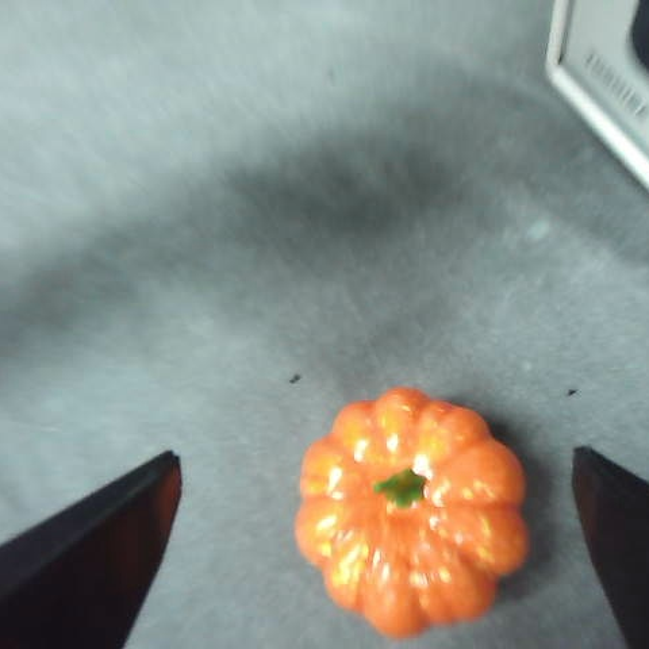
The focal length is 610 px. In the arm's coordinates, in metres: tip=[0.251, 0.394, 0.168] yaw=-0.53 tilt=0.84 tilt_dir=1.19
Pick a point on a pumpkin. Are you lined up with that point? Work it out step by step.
Pumpkin: pixel (411, 506)
Where the gripper would land if it went straight down: (419, 527)
Offset right in the picture: about -0.002 m
Offset up in the picture: about 0.007 m
Picture right, in the arm's axes = (cos(yaw), sin(yaw)) = (cos(-0.53), sin(-0.53)) = (0.863, -0.506)
Picture up, in the arm's axes = (-sin(yaw), cos(yaw)) = (0.506, 0.863)
Move = offset right * picture right + offset up * picture up = -0.002 * (0.863, -0.506) + 0.007 * (0.506, 0.863) = (0.002, 0.007) m
Goal = tip + move = (0.251, 0.394) + (0.002, 0.007) = (0.253, 0.401) m
Distance to move = sqrt(0.002^2 + 0.007^2) = 0.007 m
Lined up (within 0.02 m)? 0.007 < 0.02, so yes
